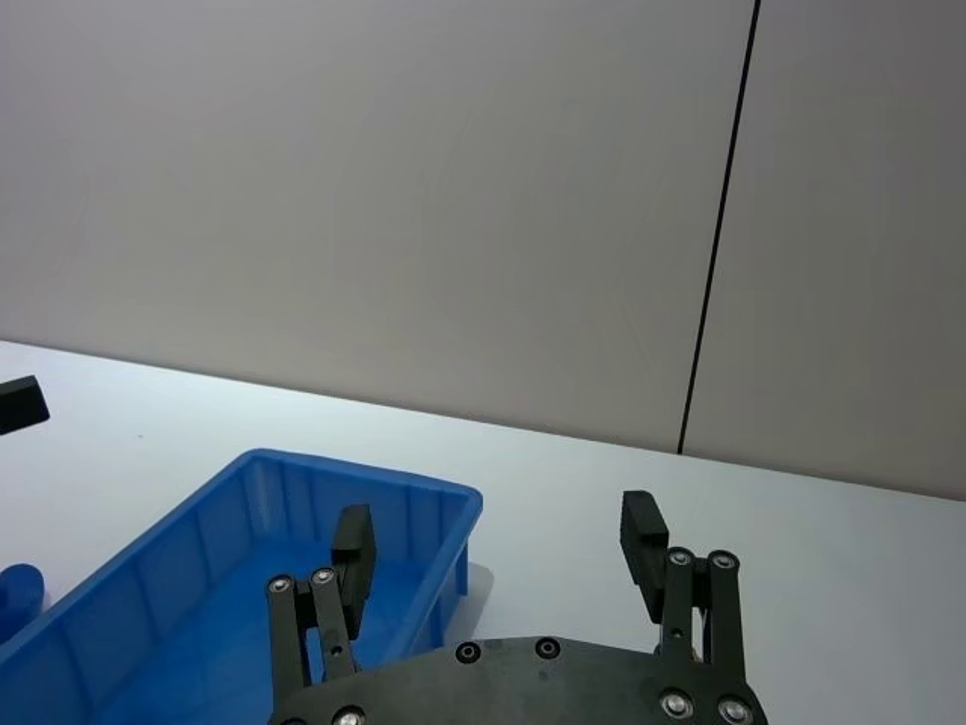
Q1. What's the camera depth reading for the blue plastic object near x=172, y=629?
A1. The blue plastic object near x=172, y=629 sits 0.359 m from the camera.

